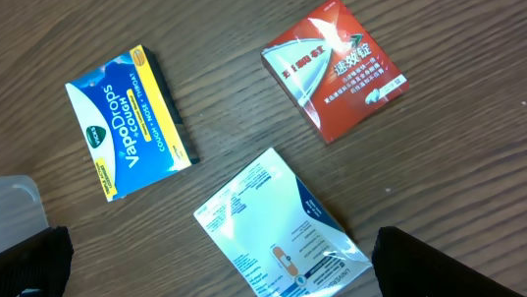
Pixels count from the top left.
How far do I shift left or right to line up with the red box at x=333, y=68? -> 84 mm to the right
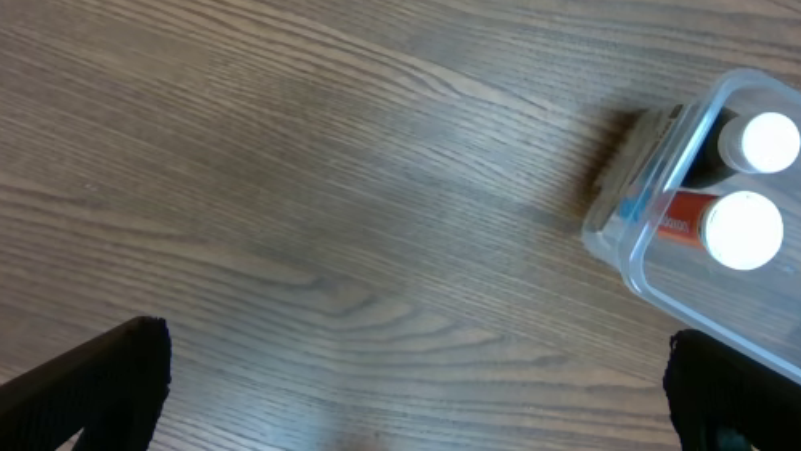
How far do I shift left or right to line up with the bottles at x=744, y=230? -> 142 mm to the right
